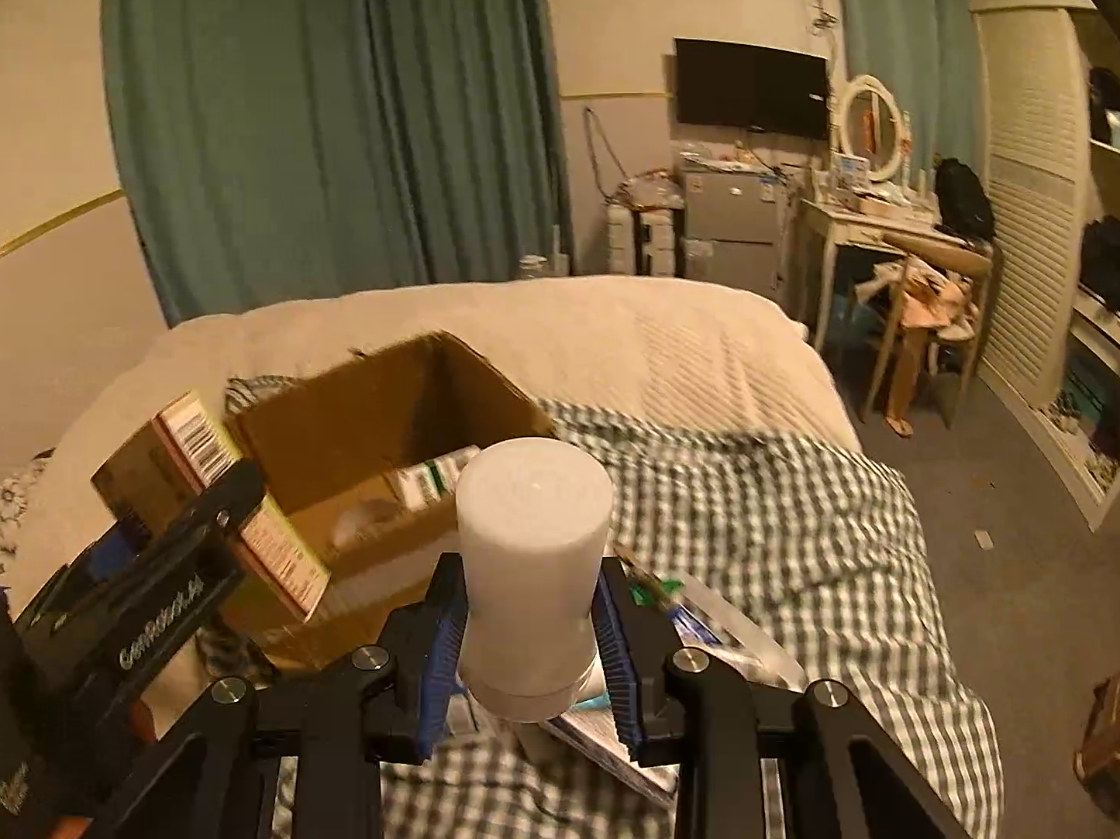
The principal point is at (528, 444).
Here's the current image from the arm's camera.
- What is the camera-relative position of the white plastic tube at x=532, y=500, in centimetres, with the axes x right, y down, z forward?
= (0.0, 1.1, 9.6)
